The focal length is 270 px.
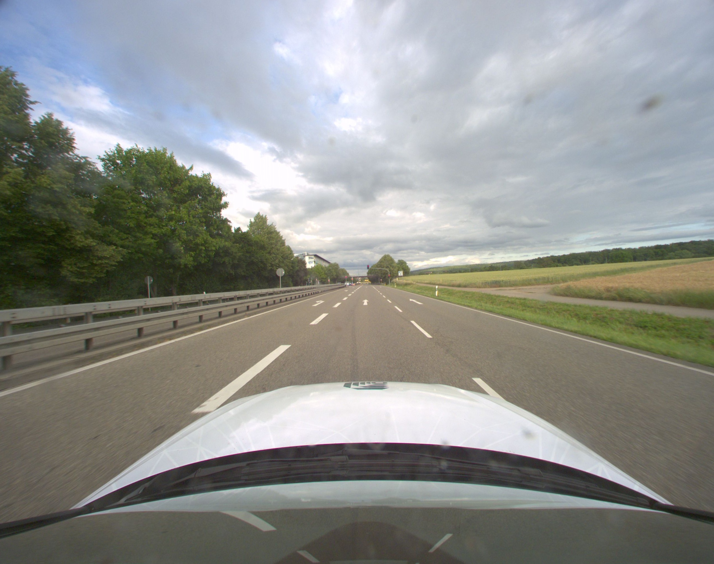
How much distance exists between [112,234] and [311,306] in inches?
580

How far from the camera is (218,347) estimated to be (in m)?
6.33

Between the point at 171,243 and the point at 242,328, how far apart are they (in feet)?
69.1

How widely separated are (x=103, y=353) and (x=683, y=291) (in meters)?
21.3

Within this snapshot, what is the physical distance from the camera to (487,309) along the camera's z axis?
42.2ft

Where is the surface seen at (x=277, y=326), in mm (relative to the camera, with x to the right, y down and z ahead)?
(-2927, 1571, 9235)

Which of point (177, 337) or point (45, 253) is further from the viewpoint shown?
point (45, 253)

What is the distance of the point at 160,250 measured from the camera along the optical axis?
24403 mm

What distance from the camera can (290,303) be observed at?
61.8ft

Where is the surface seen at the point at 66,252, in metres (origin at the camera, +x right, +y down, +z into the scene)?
(-16.96, -1.59, 15.34)

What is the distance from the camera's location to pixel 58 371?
472 cm

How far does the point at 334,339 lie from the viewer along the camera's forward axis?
703 cm

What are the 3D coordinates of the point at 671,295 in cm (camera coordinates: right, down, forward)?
(1451, 68, 1250)

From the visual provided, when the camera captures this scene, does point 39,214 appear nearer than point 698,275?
Yes

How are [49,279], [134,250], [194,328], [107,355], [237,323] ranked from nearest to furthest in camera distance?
[107,355], [194,328], [237,323], [49,279], [134,250]

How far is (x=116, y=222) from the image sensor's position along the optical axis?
1871cm

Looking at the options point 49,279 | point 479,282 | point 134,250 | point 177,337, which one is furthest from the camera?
point 479,282

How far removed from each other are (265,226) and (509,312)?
4398cm

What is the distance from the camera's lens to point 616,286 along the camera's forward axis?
52.1 ft

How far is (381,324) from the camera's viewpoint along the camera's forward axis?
917cm

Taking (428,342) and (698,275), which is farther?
(698,275)

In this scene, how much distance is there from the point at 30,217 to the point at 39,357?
12.8 m

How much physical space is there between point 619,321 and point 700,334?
8.19 feet
